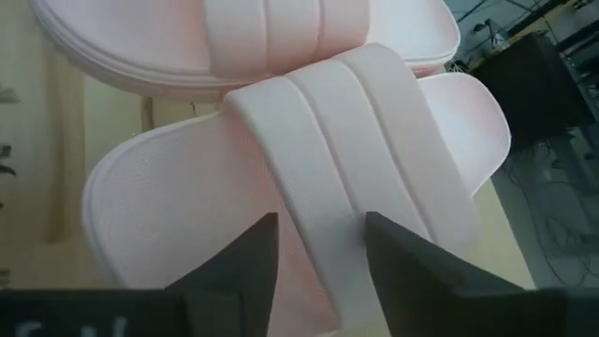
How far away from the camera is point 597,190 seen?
2.15m

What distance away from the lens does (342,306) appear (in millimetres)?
103

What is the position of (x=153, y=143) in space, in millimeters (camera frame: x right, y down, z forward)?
(-47, -9, 100)

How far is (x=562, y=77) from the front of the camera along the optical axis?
1.75 m

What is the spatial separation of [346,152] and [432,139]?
1.46 inches

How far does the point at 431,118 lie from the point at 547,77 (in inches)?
87.31

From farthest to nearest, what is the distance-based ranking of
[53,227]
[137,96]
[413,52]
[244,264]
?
[137,96]
[53,227]
[413,52]
[244,264]

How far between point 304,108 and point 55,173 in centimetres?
22.6

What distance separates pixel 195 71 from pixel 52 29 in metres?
0.04

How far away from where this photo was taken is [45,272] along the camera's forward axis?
20.7cm

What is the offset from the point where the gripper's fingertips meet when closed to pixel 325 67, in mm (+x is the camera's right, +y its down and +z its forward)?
(0, -57, 4)

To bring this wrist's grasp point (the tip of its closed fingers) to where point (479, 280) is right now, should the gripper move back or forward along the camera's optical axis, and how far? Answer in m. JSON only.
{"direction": "back", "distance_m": 0.048}

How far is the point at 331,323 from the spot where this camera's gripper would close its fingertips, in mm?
37

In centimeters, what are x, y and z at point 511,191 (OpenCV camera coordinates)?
(148.8, 14.5, 210.1)

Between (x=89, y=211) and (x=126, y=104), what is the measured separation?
219 mm

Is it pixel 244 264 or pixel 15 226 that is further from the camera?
pixel 15 226

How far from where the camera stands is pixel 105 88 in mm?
269

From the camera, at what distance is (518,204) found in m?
2.09

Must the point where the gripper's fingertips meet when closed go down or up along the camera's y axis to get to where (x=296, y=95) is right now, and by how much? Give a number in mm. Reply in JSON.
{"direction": "up", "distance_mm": 45}

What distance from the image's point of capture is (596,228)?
2107 millimetres

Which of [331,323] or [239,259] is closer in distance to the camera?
[239,259]

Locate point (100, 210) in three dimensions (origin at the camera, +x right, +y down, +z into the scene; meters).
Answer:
(-0.058, 0.012, 0.089)

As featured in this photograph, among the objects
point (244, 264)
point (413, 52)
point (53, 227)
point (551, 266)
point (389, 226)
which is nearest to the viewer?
point (244, 264)

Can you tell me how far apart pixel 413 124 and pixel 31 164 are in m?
0.27

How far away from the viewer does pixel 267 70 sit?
0.12 m

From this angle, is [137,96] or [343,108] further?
[137,96]

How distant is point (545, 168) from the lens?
7.956ft
